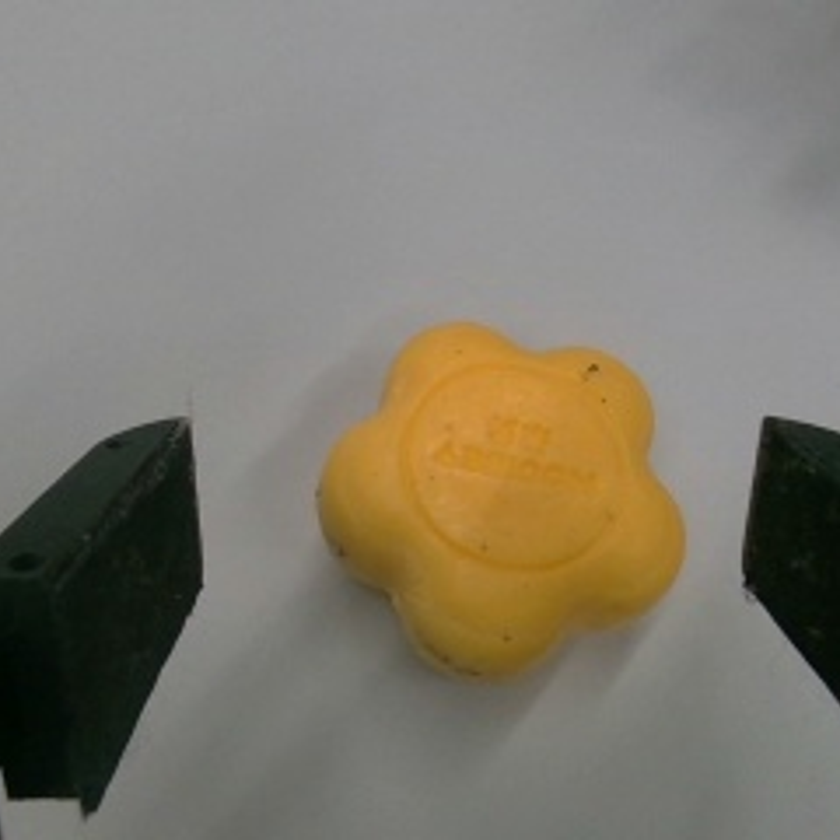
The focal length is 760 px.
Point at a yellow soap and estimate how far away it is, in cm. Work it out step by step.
Position in the image: (502, 516)
Edge pixels: (347, 562), (652, 414)
Span in the image = √((652 - 347)² + (562 - 414)²) = 339 px
Actual span ≈ 6.0 cm
Distance from the camera = focal length · actual span / span in the image = 760 · 6.0 / 339 = 13.5 cm
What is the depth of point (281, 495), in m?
0.159
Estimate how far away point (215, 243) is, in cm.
18.6
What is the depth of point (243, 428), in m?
0.165
